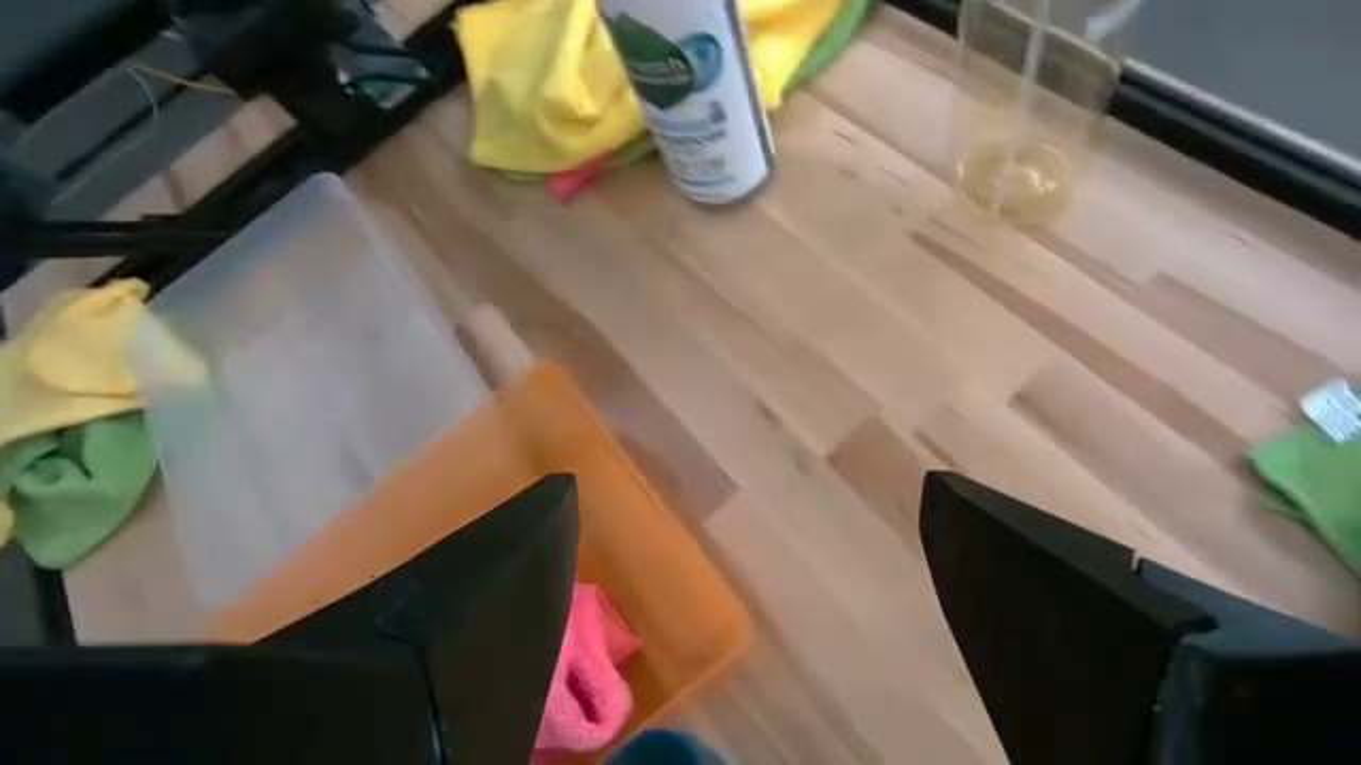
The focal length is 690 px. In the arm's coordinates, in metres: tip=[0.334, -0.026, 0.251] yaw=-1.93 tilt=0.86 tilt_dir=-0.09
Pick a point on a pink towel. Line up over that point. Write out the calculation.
Pink towel: pixel (587, 708)
Going straight down, the gripper lands at: (871, 651)
Gap right in the image ~ -0.117 m
Gap up in the image ~ -0.026 m
Image right, in the arm's axes = (cos(yaw), sin(yaw)) = (cos(-1.93), sin(-1.93)) = (-0.352, -0.936)
Image up, in the arm's axes = (-sin(yaw), cos(yaw)) = (0.936, -0.352)
Move = gap right * image right + gap up * image up = -0.117 * (-0.352, -0.936) + (-0.026) * (0.936, -0.352) = (0.017, 0.119) m
Target = tip + move = (0.334, -0.026) + (0.017, 0.119) = (0.351, 0.093) m
Length of the move = sqrt(0.017**2 + 0.119**2) = 0.120 m
Lined up before moving (within 0.02 m)? 0.120 >= 0.02, so no
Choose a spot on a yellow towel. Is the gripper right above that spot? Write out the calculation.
Yellow towel: pixel (556, 105)
Going straight down, the gripper lands at: (871, 651)
Gap right in the image ~ -0.164 m
Gap up in the image ~ 0.344 m
Image right, in the arm's axes = (cos(yaw), sin(yaw)) = (cos(-1.93), sin(-1.93)) = (-0.352, -0.936)
Image up, in the arm's axes = (-sin(yaw), cos(yaw)) = (0.936, -0.352)
Move = gap right * image right + gap up * image up = -0.164 * (-0.352, -0.936) + 0.344 * (0.936, -0.352) = (0.380, 0.032) m
Target = tip + move = (0.334, -0.026) + (0.380, 0.032) = (0.714, 0.006) m
Length of the move = sqrt(0.380**2 + 0.032**2) = 0.381 m
Lined up (within 0.02 m)? 0.381 >= 0.02, so no
